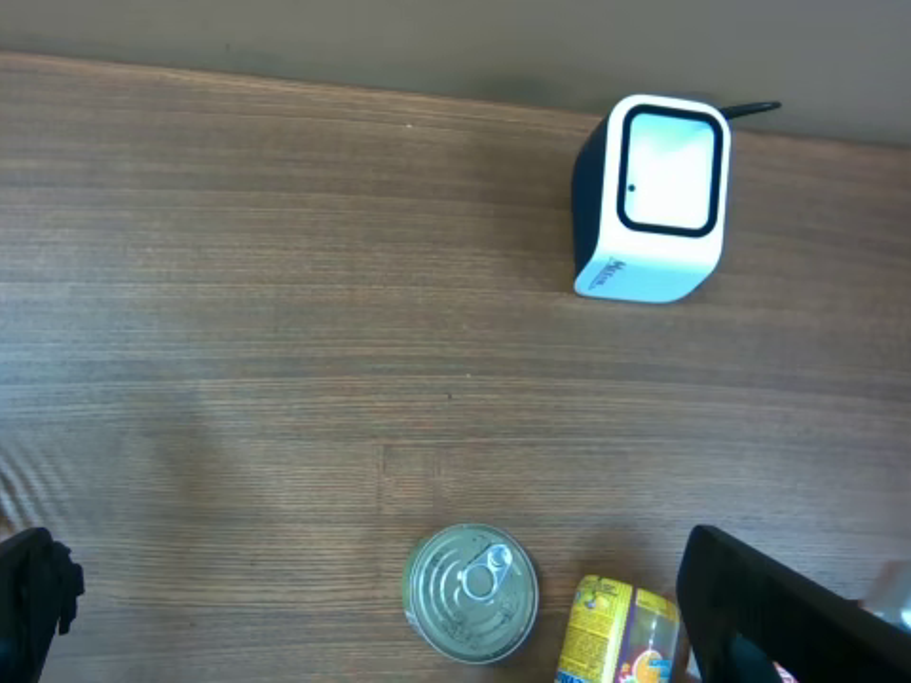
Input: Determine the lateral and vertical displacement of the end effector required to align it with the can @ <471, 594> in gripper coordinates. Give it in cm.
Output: It's 5.7 centimetres right and 21.1 centimetres down.
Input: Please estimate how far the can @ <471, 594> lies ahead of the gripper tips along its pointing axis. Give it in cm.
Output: Roughly 18.0 centimetres ahead of the tips.
